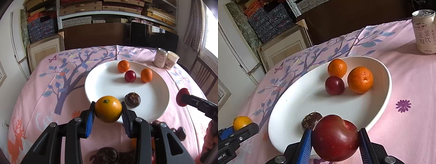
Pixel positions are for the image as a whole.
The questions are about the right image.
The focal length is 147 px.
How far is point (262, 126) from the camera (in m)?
0.353
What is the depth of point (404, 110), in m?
0.207
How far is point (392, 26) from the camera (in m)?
0.435
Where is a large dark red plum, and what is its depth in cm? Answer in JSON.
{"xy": [336, 138], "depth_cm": 10.6}
